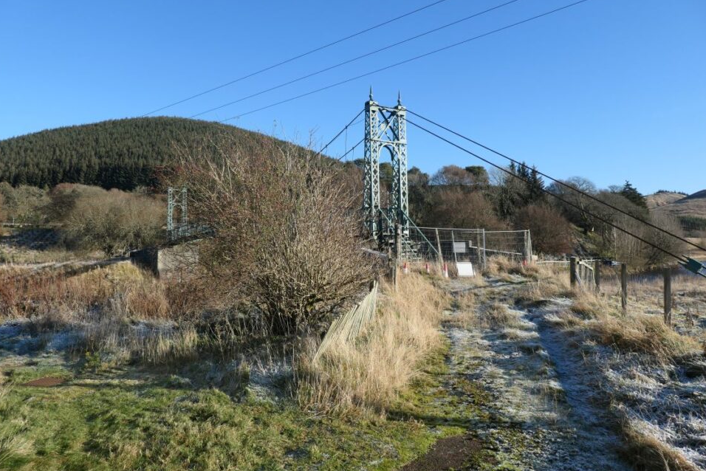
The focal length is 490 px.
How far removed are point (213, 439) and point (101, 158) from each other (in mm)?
74856

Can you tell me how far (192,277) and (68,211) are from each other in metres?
30.1

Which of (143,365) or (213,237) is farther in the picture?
(213,237)

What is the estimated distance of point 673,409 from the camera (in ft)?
14.7

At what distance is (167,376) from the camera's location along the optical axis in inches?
219

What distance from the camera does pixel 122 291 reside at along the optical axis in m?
11.0

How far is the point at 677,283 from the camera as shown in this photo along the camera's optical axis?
17.0 metres

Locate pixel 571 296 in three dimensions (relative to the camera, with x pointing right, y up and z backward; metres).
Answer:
(4.74, -1.32, -10.78)

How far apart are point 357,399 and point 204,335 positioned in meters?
3.33

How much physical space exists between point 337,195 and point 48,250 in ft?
100

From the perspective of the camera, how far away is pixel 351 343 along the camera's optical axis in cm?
604

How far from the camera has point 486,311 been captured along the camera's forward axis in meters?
9.92

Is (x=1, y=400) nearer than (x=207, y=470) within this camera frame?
No

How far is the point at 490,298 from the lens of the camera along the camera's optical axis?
11.6 metres

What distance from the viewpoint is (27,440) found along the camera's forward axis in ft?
11.5

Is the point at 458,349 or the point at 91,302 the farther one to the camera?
the point at 91,302

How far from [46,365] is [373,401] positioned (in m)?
4.20

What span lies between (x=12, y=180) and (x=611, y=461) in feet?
263

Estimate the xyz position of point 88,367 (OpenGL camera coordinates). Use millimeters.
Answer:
(-3240, -1617, -5983)

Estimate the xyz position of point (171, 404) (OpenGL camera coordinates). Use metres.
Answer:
(-1.65, -1.54, -4.44)

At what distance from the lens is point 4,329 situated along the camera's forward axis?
8057 millimetres

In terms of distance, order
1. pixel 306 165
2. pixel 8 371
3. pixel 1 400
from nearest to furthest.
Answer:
1. pixel 1 400
2. pixel 8 371
3. pixel 306 165

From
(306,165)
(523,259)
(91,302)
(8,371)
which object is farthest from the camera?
(523,259)
